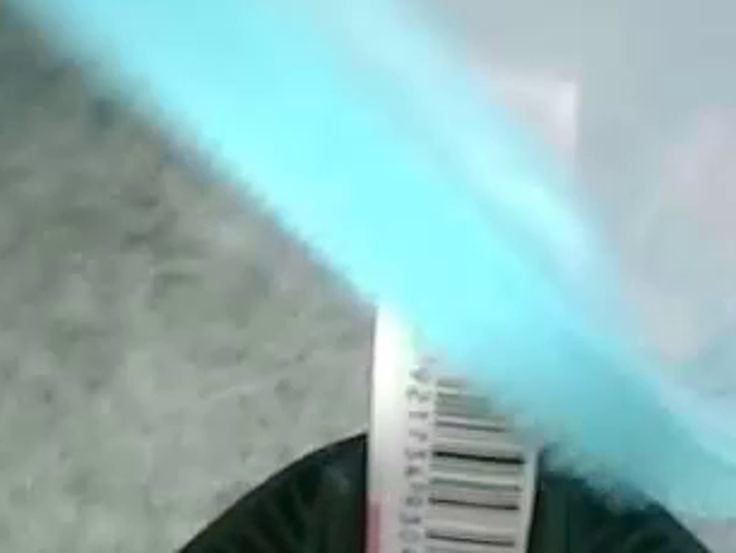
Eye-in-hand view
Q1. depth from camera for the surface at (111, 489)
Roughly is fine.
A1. That's 22 centimetres.

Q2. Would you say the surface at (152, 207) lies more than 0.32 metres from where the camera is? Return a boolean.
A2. false

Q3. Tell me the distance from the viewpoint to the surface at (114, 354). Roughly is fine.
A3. 20 centimetres, roughly.

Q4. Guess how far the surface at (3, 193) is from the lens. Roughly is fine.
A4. 19 centimetres.

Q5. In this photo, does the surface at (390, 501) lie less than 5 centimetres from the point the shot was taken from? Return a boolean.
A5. false

